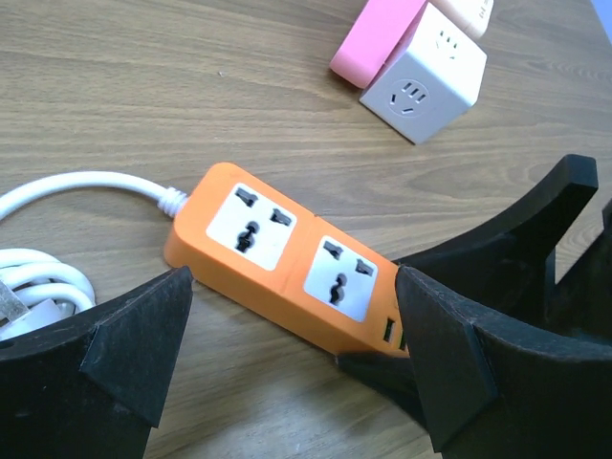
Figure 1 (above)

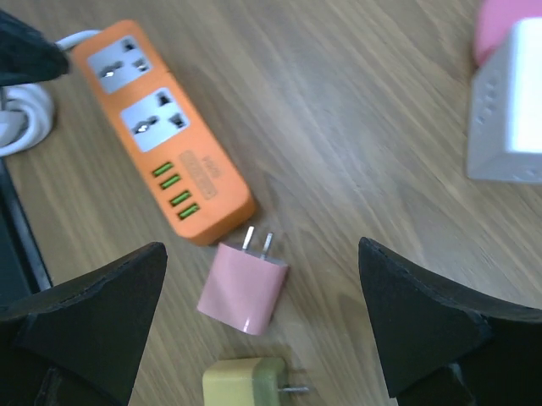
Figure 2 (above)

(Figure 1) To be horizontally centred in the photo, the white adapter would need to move left.
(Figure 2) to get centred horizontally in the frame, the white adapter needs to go left.
